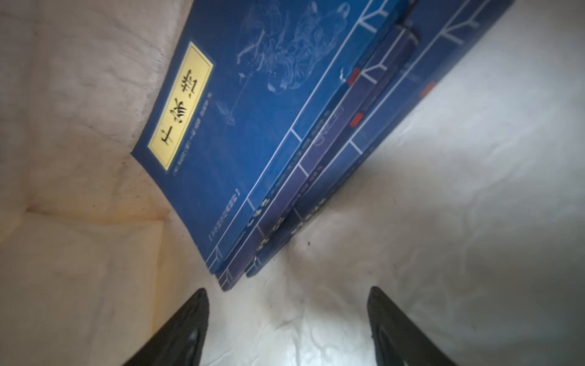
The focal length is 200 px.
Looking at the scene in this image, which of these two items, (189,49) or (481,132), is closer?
(481,132)

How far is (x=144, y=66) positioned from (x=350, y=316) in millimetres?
231

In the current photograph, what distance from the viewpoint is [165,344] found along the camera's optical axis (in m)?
0.064

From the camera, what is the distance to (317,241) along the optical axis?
13.7 centimetres

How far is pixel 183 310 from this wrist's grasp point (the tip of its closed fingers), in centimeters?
4.4

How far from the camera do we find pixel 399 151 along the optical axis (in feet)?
0.367

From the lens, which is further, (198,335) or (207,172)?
(207,172)

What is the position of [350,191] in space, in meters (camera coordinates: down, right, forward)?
(0.006, 0.038, 0.126)

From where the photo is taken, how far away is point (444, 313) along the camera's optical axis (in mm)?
95

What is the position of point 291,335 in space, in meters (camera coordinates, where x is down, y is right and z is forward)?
(0.099, 0.002, 0.141)

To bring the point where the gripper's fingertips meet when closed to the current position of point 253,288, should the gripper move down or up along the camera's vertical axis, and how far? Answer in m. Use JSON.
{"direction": "down", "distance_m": 0.028}

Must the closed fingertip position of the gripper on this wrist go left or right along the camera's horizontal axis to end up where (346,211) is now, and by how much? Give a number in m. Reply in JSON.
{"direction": "right", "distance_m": 0.035}

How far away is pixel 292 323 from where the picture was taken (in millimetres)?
142

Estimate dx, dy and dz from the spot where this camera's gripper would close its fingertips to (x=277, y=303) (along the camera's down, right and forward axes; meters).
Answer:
(0.033, -0.008, 0.057)

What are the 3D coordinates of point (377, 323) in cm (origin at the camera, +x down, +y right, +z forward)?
(5.6, 3.8, 8.6)

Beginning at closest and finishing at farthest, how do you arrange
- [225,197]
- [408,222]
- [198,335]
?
1. [198,335]
2. [408,222]
3. [225,197]

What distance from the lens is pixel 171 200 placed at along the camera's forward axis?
0.178 meters

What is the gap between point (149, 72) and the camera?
173 mm

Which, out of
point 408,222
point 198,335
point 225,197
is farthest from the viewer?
point 225,197

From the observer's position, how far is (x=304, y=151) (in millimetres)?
114

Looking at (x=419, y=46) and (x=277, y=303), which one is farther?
(x=277, y=303)

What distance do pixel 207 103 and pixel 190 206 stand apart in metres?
0.076

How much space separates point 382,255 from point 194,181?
140 millimetres

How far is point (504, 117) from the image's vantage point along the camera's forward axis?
0.088 m

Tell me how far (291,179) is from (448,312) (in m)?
0.095

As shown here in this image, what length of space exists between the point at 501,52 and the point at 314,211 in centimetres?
11.2
